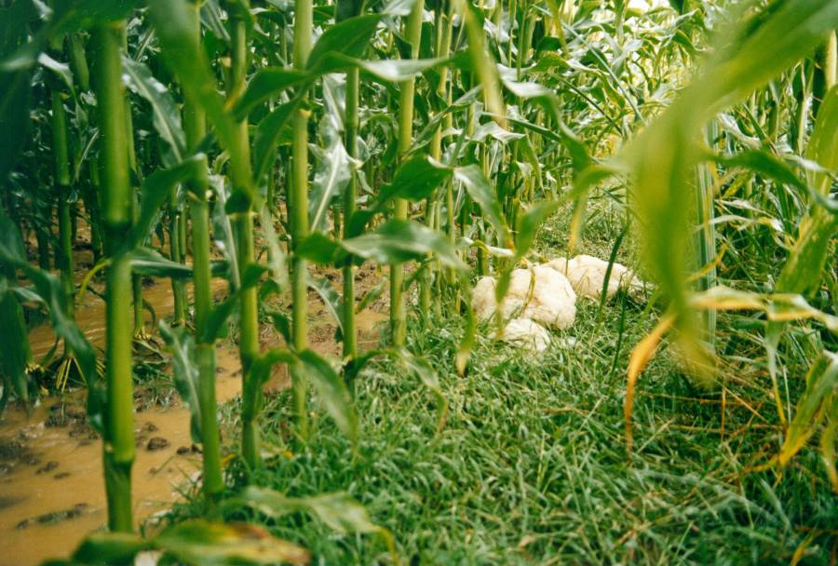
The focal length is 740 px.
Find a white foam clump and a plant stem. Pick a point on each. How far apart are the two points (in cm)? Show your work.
White foam clump: pixel (527, 303), depth ≈ 142.1 cm
Plant stem: pixel (115, 276), depth ≈ 73.7 cm
Gap across the image ≈ 51.3 cm
Depth gap = 142.1 - 73.7 = 68.4 cm
Distance = √(gap across the image² + depth gap²) = √(51.3² + 68.4²) = 85.5 cm
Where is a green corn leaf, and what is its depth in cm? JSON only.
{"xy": [315, 506], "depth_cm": 72.0}
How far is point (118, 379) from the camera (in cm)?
74.7
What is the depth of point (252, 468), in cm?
90.3
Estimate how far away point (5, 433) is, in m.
1.257
